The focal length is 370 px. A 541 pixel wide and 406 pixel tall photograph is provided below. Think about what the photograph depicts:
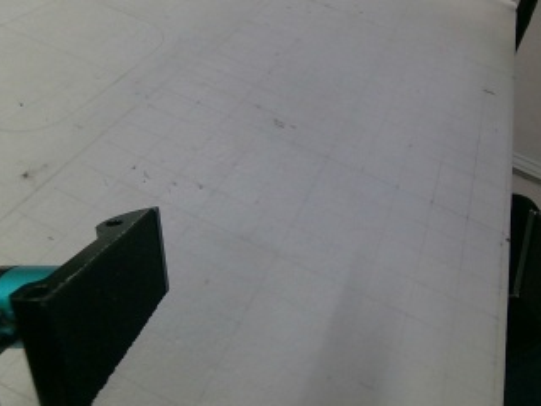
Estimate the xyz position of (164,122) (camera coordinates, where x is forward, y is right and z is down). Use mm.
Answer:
(238, -66, -51)

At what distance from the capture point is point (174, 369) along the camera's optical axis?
15.2cm

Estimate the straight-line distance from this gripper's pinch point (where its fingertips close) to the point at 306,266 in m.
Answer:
0.08

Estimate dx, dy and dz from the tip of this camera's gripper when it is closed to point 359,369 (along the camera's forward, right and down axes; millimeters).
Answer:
(46, 19, 66)

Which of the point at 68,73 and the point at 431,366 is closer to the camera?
the point at 431,366

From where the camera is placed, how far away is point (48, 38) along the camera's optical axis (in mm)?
278

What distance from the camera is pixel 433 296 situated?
18.3 cm

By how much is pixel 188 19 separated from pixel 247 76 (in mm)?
89

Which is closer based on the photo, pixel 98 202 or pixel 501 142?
pixel 98 202

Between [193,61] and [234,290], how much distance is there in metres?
0.19

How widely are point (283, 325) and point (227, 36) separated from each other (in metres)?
0.24

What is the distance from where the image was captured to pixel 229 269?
0.596ft

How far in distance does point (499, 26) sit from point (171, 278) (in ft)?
1.46

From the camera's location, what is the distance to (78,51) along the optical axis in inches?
10.70

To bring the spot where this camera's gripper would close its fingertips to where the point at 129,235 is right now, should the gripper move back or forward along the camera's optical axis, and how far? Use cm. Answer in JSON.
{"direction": "back", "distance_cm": 2.5}

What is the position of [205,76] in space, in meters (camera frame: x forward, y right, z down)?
(0.272, -0.046, -0.091)

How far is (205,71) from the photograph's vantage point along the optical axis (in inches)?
10.84

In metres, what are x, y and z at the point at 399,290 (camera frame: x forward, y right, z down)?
(0.183, 0.067, 0.045)

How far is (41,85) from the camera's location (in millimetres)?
247

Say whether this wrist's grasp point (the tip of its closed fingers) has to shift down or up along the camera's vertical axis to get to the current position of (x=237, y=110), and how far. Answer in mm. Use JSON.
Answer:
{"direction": "up", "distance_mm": 70}

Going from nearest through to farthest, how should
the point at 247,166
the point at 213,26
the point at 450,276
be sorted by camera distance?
the point at 450,276 → the point at 247,166 → the point at 213,26

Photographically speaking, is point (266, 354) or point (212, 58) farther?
point (212, 58)

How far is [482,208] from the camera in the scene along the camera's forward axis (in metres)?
0.22

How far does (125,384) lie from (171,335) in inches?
0.93

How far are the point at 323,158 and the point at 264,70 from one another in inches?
3.84

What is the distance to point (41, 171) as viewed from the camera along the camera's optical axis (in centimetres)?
20.6

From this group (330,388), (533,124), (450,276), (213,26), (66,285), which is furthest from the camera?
(533,124)
